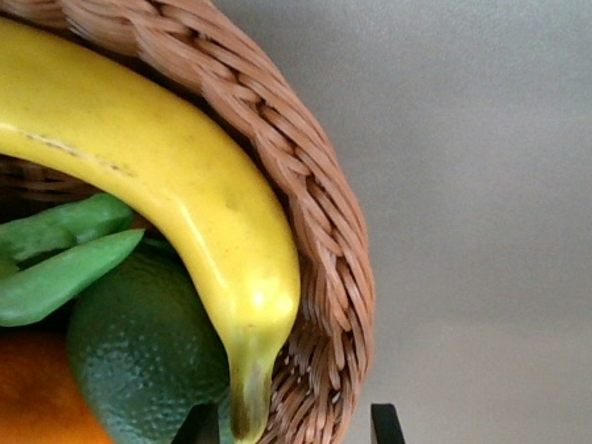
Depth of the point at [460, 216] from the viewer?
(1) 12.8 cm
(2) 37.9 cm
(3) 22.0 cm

3

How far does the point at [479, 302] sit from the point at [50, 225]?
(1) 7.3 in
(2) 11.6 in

1

